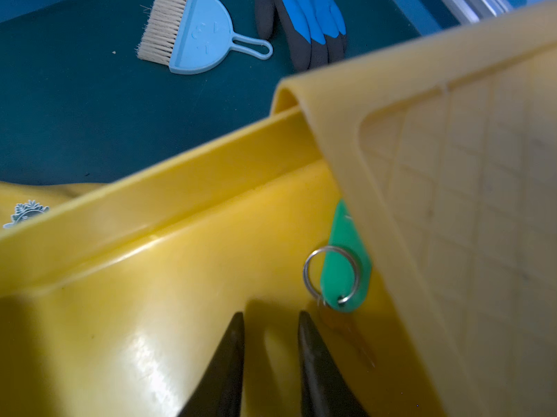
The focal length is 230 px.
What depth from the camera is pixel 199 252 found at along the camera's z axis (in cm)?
10.4

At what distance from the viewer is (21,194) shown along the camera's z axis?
0.190 m

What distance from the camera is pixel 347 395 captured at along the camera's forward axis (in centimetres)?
6.3

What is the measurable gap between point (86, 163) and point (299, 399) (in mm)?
281

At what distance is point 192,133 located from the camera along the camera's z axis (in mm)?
267

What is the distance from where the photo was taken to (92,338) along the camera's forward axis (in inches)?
3.81

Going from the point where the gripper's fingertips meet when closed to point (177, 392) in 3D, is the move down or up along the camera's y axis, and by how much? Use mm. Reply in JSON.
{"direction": "down", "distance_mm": 23}

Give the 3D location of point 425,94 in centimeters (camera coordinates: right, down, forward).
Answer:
(4.1, -3.0, 6.7)

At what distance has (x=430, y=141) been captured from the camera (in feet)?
0.218

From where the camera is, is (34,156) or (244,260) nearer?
(244,260)

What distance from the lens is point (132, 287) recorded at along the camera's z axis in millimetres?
100

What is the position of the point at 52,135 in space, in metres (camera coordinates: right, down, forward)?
(-0.245, -0.074, 0.235)

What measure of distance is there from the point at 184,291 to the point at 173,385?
3.5 cm

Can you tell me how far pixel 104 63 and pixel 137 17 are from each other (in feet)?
0.253

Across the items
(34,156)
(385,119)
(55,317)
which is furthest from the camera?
(34,156)

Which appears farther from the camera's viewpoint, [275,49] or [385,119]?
[275,49]

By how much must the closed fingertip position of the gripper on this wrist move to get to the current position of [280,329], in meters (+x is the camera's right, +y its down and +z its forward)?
(0.006, 0.001, 0.005)

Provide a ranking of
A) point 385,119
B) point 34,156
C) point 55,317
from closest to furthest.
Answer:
1. point 385,119
2. point 55,317
3. point 34,156

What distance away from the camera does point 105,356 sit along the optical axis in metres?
0.096

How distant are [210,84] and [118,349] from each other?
0.908 ft

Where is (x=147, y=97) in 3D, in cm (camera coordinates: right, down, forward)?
(-15.7, -12.4, 26.5)

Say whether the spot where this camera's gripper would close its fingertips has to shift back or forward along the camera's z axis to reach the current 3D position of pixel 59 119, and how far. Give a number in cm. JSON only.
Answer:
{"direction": "forward", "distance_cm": 14.3}

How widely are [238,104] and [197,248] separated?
22.9 cm

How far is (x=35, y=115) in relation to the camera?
23.5 centimetres

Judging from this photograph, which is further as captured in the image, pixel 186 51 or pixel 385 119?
pixel 186 51

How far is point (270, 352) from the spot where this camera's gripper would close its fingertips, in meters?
0.010

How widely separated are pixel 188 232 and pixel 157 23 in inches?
12.45
